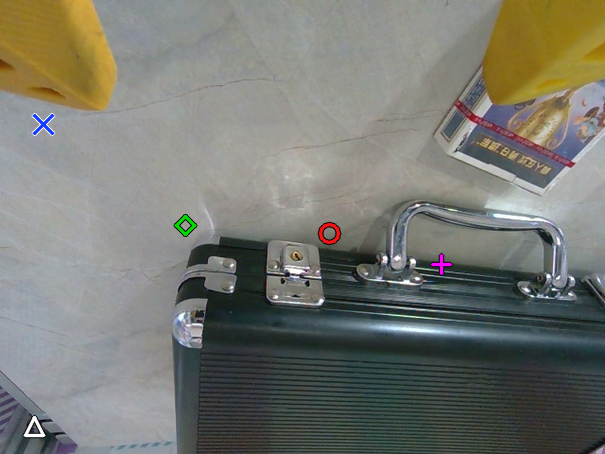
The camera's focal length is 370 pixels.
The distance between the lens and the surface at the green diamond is 20.1 centimetres.
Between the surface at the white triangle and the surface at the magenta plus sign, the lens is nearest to the surface at the magenta plus sign.
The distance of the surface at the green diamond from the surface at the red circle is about 7.9 centimetres.
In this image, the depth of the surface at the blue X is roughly 16.2 centimetres.
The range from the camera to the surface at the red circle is 20.9 centimetres.
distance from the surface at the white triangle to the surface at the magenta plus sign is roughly 44.8 centimetres
